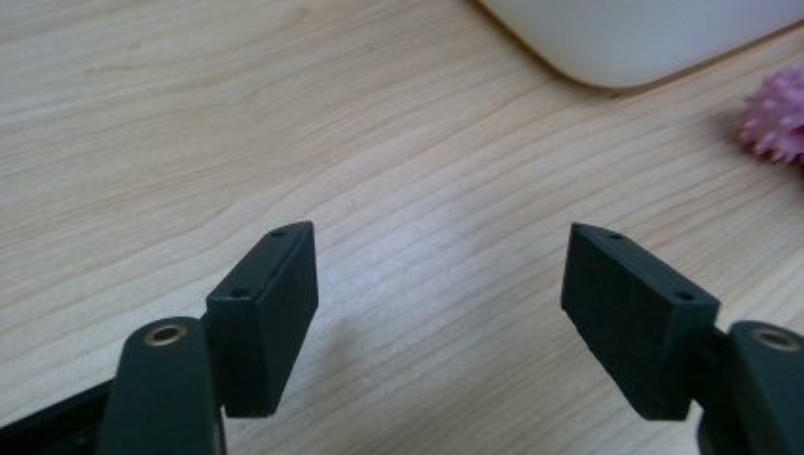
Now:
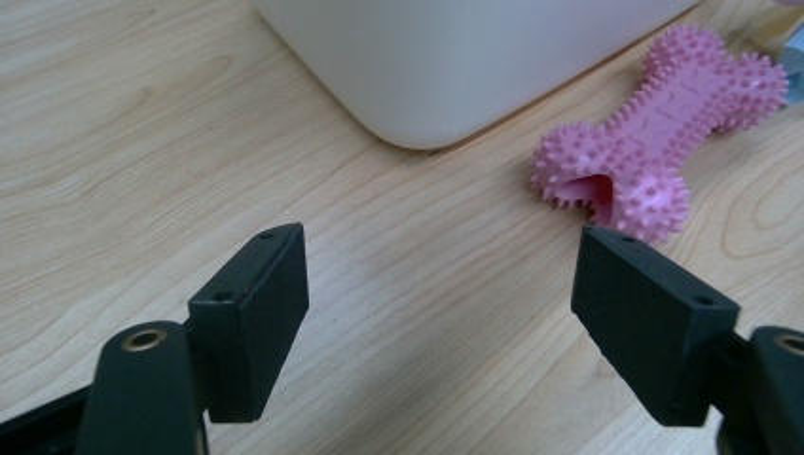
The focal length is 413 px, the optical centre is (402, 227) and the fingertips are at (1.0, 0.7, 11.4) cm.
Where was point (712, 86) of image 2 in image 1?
out of view
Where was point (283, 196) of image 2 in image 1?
[453, 120]
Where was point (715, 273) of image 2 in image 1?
out of view
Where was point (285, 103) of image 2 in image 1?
[451, 32]
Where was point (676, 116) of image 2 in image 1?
out of view
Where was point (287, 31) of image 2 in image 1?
out of view
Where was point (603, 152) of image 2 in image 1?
out of view
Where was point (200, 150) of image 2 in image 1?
[361, 68]
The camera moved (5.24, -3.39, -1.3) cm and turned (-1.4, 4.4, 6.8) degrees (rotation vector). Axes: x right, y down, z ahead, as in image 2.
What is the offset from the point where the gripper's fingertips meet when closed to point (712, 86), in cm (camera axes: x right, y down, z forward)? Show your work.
Same point in image 1: out of view, so can't triangulate
Depth by eye ≈ 16.7 cm
Right of the camera ≈ 12.7 cm
Down from the camera ≈ -5.8 cm
Offset = (right, down, depth) − fingertips = (12.7, -5.8, 16.7) − (1.0, 0.7, 11.4) = (11.7, -6.5, 5.3) cm
Is that point where the fingertips would close? no
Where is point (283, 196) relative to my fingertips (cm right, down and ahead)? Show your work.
Same point in image 1: (453, 120)
Lens distortion: small
Without the rotation = (453, 120) rotated by (1.4, -4.4, -6.8) degrees = (408, 106)
Parallax in x = 408 − 283 = 125 px
Pixels from centre = 408 − 402 = 6 px
Depth = (focal length × move right − pixels from centre × move ahead) ÷ parallax = (413 × 5.24 − 6 × (-1.3)) ÷ 125 = (2164.12 − (-7.8)) ÷ 125 = 2171.92 ÷ 125 = 17.4 cm
Right of the camera = (x − centre x) × depth ÷ focal length = (283 − 402) × 17.4 ÷ 413 = -5.0 cm
Down from the camera = (y − centre y) × depth ÷ focal length = (196 − 227) × 17.4 ÷ 413 = -1.3 cm
Offset = (right, down, depth) − fingertips = (-5.0, -1.3, 17.4) − (1.0, 0.7, 11.4) = (-6.0, -2.0, 6.0) cm
Is that point where the fingertips would close? no
